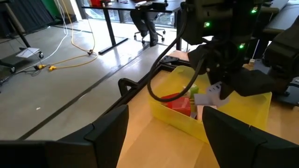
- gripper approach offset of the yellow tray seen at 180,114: 19.8 cm.
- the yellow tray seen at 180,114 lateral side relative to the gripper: Right.
